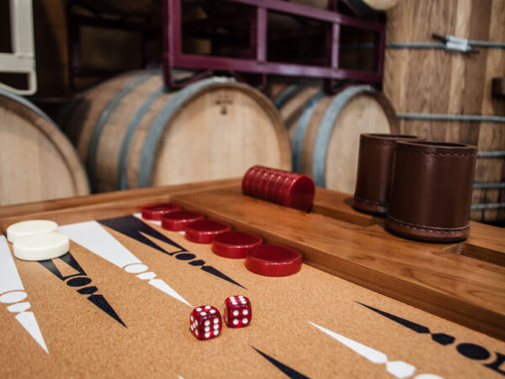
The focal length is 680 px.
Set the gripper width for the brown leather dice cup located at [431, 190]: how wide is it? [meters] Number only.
0.075
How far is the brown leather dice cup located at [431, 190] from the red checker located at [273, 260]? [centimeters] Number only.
13.0
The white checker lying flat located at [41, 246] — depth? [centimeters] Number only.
51.8
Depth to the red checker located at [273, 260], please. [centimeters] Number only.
49.9
